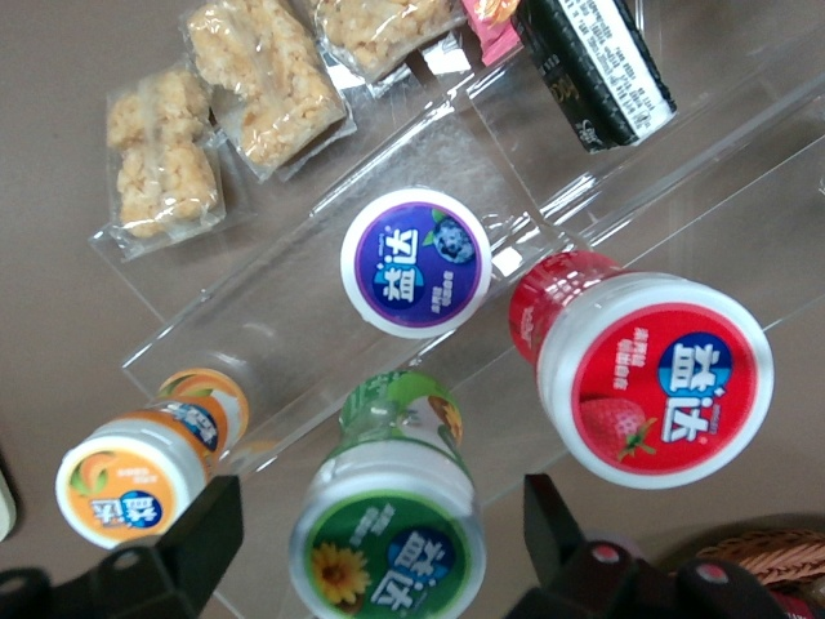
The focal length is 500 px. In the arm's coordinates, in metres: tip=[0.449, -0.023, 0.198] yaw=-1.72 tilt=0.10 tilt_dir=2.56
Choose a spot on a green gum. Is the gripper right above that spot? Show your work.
Green gum: pixel (388, 537)
Going straight down, the gripper lands at: (387, 480)
Error right in the picture ≈ 0.003 m
Error up in the picture ≈ -0.002 m
Picture right, in the arm's axes = (cos(yaw), sin(yaw)) = (cos(-1.72), sin(-1.72)) = (-0.149, -0.989)
Picture up, in the arm's axes = (-sin(yaw), cos(yaw)) = (0.989, -0.149)
Move = error right × picture right + error up × picture up = 0.003 × (-0.149, -0.989) + (-0.002) × (0.989, -0.149) = (-0.002, -0.003) m
New position = tip + move = (0.449, -0.023) + (-0.002, -0.003) = (0.447, -0.026) m
Distance to move = √((-0.002)² + (-0.003)²) = 0.004 m
Lined up (within 0.02 m)? 0.004 < 0.02, so yes
